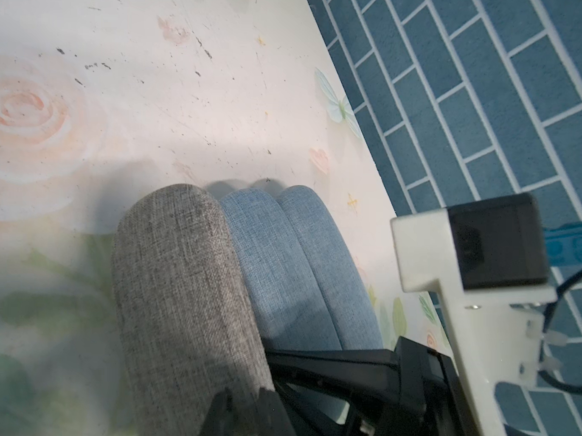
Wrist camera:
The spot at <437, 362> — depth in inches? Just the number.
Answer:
6.2
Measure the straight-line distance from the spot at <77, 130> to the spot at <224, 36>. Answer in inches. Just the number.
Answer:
7.6
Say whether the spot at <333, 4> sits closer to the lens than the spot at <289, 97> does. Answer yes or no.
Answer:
No.
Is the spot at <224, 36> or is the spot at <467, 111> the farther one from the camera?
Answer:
spot at <467, 111>
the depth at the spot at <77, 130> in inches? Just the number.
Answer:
5.9
